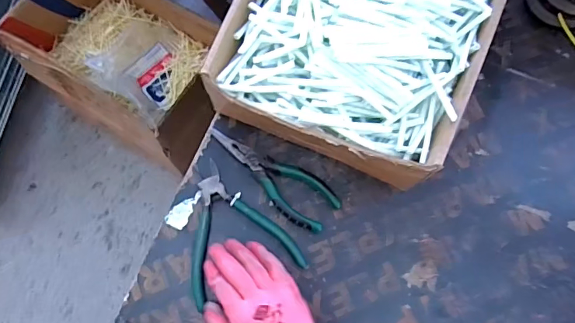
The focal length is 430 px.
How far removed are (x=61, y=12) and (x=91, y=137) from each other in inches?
11.95

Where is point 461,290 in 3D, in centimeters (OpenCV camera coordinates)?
(18.3, 13.7, 45.1)

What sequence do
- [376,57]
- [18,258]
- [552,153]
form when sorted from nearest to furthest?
1. [376,57]
2. [552,153]
3. [18,258]

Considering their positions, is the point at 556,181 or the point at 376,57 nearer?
the point at 376,57

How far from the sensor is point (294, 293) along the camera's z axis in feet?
1.351

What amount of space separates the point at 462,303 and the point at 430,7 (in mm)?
301

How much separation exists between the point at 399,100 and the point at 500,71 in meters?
0.194

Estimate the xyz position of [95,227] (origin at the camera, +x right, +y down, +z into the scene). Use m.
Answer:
(-0.456, 0.158, 1.020)

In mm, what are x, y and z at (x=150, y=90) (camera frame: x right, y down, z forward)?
(-278, -142, 882)

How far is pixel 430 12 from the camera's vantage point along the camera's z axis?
43.2cm

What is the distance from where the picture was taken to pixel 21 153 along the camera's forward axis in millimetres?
1062

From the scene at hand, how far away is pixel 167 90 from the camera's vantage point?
2.943ft

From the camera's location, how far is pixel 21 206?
40.59 inches

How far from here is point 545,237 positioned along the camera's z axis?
46.9cm

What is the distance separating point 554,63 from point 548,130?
0.083 m

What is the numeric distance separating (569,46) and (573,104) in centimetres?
7.2

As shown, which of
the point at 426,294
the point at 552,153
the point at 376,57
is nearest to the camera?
the point at 376,57

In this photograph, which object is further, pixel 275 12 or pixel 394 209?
pixel 394 209

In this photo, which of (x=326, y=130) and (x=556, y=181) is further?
(x=556, y=181)

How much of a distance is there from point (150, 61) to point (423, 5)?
2.052ft

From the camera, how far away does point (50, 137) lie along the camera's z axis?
1.069m

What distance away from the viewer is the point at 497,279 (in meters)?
0.456

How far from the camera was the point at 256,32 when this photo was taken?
43.0 cm
